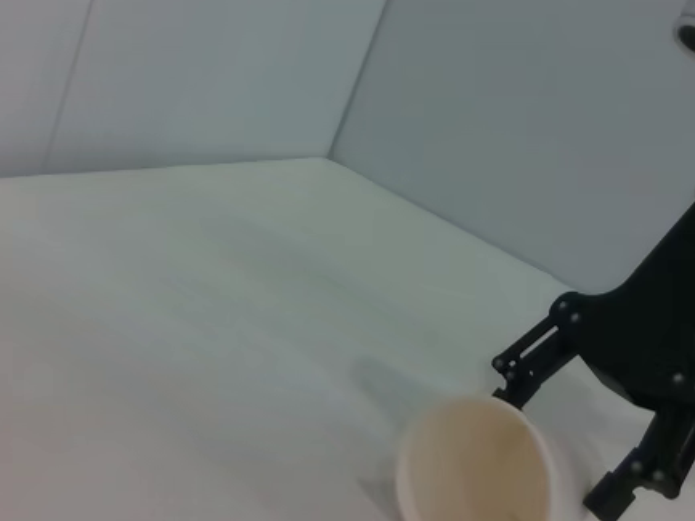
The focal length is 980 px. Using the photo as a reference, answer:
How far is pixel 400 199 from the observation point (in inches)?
37.90

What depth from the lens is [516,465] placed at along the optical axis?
433mm

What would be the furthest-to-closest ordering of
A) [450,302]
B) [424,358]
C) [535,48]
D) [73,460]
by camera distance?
[535,48]
[450,302]
[424,358]
[73,460]

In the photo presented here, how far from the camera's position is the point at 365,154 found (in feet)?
3.24

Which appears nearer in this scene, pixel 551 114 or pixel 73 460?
pixel 73 460

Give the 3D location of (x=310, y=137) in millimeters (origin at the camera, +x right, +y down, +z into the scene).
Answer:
(-36, -121, 953)

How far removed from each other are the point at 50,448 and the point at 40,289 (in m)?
0.13

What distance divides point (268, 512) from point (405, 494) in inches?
2.91

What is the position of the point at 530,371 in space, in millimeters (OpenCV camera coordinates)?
(87, 53, 471)

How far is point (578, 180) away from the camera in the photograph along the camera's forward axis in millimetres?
896

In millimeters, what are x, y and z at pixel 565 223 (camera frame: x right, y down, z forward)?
(200, -34, 907)

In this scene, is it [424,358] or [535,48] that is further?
[535,48]

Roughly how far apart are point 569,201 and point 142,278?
481 mm

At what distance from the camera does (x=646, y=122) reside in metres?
0.86

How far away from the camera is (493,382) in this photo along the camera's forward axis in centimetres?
62.4

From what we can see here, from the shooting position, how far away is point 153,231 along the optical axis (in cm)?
61.7

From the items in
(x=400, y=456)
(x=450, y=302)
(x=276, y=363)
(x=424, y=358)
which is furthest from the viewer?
(x=450, y=302)

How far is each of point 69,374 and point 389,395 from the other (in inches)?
7.32

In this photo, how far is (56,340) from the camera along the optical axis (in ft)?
1.47

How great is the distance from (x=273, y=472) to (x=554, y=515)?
120 millimetres

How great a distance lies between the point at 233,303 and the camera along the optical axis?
56.6 centimetres

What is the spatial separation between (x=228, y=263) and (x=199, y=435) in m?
0.21

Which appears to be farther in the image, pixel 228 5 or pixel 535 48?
pixel 535 48
